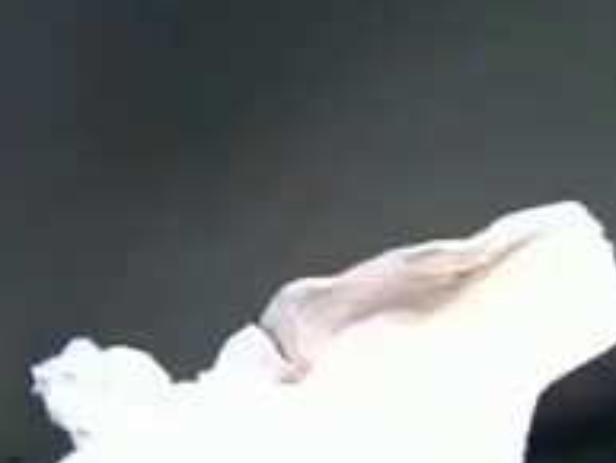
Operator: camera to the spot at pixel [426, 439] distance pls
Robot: 8.9cm.
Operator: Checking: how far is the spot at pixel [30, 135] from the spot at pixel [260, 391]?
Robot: 4.6cm.
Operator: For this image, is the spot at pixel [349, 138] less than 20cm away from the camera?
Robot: Yes.
